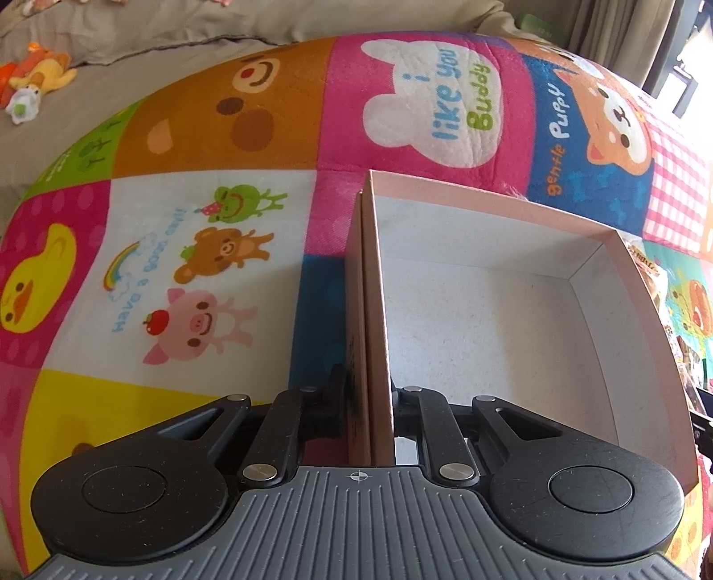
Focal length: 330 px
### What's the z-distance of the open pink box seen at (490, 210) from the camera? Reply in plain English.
The range from the camera to the open pink box seen at (490, 210) is 17.3 cm.

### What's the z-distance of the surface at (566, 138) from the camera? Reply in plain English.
The range from the camera to the surface at (566, 138) is 26.5 cm.

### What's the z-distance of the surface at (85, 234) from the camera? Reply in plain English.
The range from the camera to the surface at (85, 234) is 23.4 cm.

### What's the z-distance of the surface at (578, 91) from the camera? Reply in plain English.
The range from the camera to the surface at (578, 91) is 25.9 cm.

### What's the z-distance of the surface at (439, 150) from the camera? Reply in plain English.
The range from the camera to the surface at (439, 150) is 26.8 cm.

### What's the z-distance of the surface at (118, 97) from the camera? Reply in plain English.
The range from the camera to the surface at (118, 97) is 46.5 cm.

